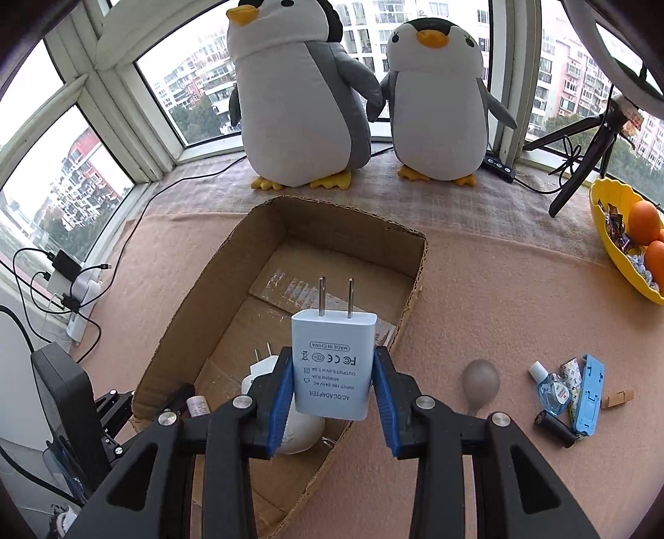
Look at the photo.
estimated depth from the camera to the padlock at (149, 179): not in the image
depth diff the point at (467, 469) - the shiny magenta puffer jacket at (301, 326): shiny magenta puffer jacket not visible
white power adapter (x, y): (332, 365)
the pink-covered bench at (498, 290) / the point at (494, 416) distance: 19.1 cm
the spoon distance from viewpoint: 17.9 cm
